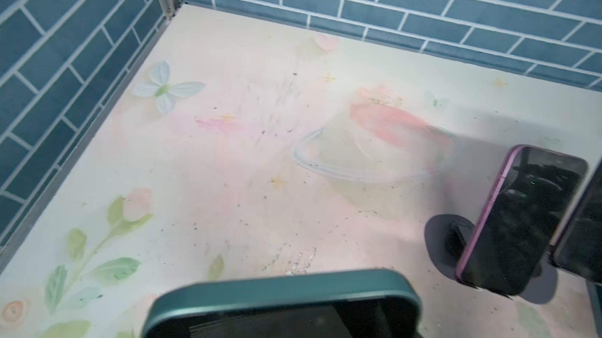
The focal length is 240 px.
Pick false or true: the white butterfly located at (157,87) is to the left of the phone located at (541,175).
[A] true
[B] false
A
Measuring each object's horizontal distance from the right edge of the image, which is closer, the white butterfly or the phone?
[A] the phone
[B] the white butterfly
A
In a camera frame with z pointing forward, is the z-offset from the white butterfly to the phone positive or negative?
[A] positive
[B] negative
B
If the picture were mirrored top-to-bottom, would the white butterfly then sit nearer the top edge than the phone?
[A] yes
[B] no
B
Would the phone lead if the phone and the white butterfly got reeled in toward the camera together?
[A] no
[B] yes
B
